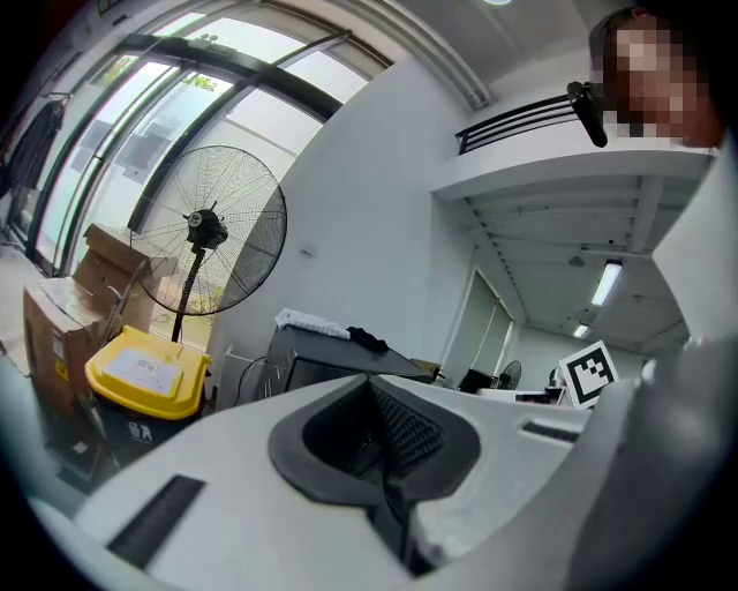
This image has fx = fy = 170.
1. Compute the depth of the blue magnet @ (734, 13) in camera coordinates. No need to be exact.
I'd need a view that shows the blue magnet, and this one doesn't.
